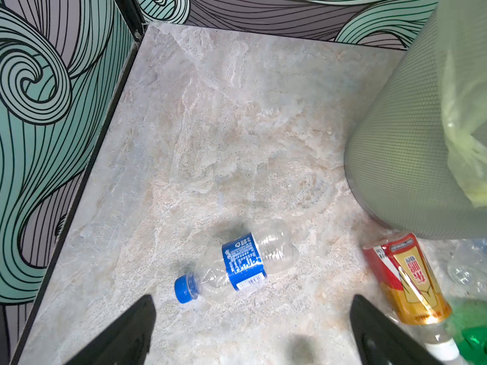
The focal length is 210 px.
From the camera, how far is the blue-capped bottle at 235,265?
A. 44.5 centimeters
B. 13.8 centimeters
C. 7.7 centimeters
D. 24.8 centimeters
D.
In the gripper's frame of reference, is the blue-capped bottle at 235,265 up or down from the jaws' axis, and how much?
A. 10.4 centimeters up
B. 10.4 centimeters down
B.
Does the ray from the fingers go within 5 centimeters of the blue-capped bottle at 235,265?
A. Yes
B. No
B.
